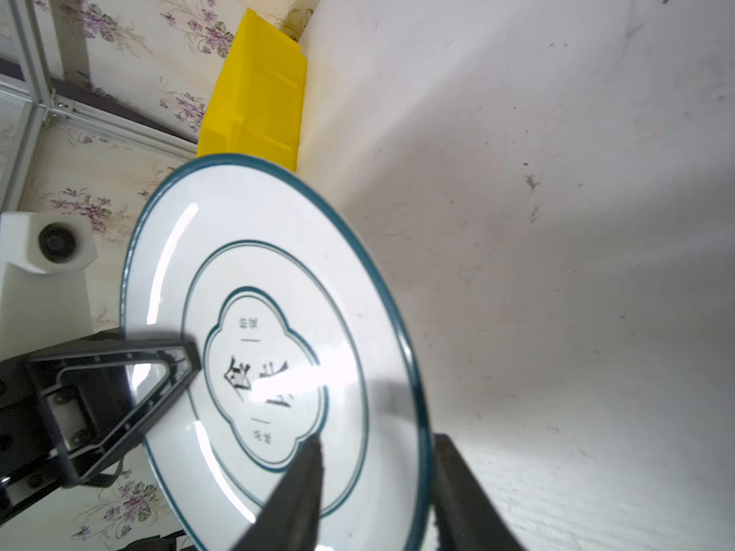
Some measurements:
Where is the cream plate at pixel (251, 274) left-right relative to the gripper fingers, and how far? Answer in cm.
Left by 5 cm
Tell me whether the yellow plastic bin at pixel (251, 121) is left or right of the end effector.
Left
Would the hand remain short of the cream plate at pixel (251, 274) following a 3 cm forward move along its axis?
Yes
